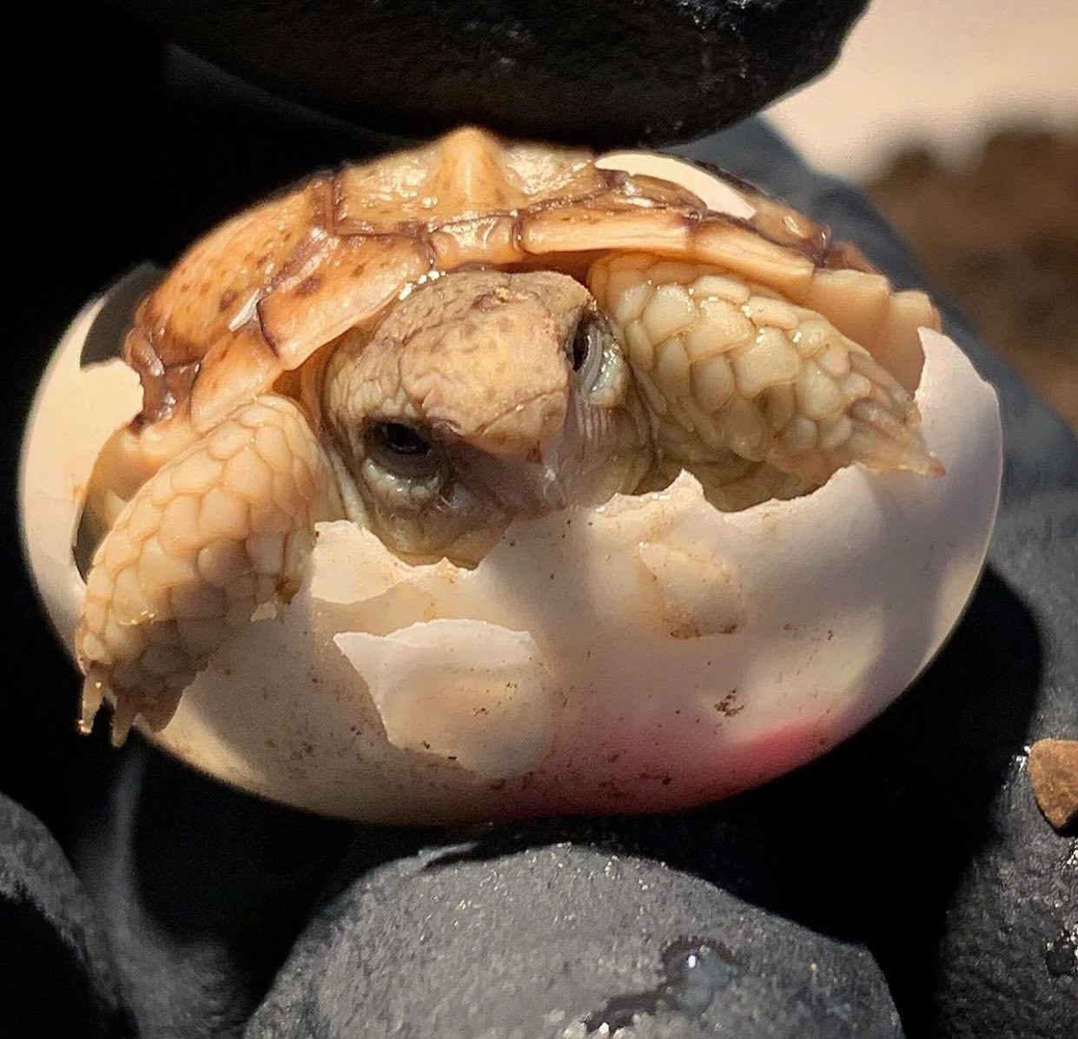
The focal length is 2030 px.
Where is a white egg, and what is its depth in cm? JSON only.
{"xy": [563, 632], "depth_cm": 8.7}
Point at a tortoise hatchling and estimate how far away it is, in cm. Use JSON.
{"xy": [470, 380], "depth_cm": 8.6}
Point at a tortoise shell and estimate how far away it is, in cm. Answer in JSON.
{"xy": [466, 224], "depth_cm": 9.5}
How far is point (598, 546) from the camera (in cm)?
8.7
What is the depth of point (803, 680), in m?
0.091
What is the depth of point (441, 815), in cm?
9.4
